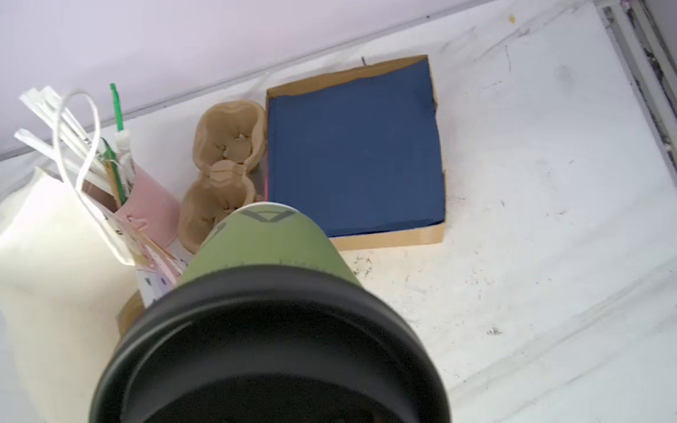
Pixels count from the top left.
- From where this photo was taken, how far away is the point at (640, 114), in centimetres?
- 50.1 cm
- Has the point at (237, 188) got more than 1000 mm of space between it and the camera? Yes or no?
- No
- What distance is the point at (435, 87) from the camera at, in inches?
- 22.0 in
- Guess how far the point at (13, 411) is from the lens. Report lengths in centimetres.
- 23.0 cm
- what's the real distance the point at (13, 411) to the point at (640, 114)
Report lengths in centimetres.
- 65.2 cm
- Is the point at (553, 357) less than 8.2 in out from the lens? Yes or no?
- No
